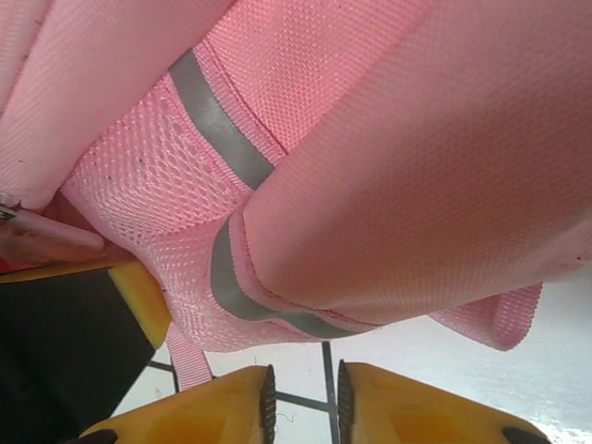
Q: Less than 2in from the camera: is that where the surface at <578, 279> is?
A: No
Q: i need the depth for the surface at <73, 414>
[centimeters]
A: About 12.4cm
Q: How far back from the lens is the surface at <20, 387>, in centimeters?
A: About 11.4cm
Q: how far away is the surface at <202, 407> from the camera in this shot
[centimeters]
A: About 7.0cm
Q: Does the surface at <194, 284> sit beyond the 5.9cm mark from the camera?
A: Yes
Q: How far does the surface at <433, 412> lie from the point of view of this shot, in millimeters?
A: About 68mm
